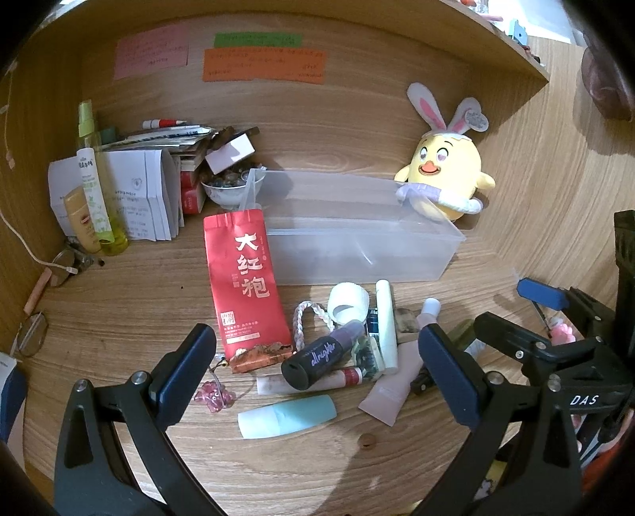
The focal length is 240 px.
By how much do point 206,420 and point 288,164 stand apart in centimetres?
41.9

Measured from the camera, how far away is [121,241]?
0.266 meters

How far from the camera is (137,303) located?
214 mm

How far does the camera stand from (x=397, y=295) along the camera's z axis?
10.95 inches

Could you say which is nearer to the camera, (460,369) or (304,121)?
(460,369)

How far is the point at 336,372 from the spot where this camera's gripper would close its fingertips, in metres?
0.078

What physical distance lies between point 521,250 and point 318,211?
0.375 m

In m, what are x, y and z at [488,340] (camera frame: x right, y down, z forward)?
(0.115, 0.055, 0.129)

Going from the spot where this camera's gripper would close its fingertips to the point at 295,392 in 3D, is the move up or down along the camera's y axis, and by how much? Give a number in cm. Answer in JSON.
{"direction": "down", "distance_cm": 6.9}

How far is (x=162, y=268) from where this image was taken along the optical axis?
0.260m

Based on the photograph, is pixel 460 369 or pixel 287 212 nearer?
pixel 460 369

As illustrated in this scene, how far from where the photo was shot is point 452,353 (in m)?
0.077

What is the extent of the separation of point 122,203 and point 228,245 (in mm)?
204

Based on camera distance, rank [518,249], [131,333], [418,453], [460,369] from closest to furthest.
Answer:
[460,369] → [418,453] → [131,333] → [518,249]

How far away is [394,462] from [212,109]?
1.676 feet

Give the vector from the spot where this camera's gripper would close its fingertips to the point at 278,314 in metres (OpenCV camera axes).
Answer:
(-0.032, 0.011, 0.067)

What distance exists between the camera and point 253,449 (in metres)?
0.133

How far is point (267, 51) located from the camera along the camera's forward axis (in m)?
0.289

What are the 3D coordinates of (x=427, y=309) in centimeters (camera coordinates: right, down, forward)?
(12.2, 5.6, 25.1)

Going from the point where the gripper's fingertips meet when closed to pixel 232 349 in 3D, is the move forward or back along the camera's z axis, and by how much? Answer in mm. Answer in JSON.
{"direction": "forward", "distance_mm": 50}

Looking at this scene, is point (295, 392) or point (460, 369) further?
point (295, 392)

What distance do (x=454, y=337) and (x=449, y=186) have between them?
0.894 feet

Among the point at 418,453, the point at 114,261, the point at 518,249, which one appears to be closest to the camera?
the point at 418,453

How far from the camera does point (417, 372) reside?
0.198 m

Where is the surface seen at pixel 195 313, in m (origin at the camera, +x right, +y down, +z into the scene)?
(-0.124, 0.055, 0.222)

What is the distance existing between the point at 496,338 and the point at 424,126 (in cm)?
46.9

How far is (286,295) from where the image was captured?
10.18 inches
